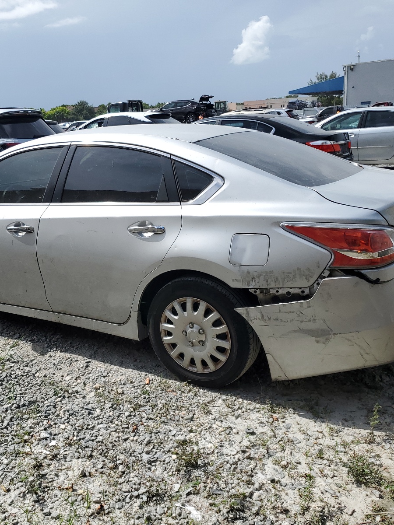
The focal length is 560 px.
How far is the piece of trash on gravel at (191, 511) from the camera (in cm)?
255.3
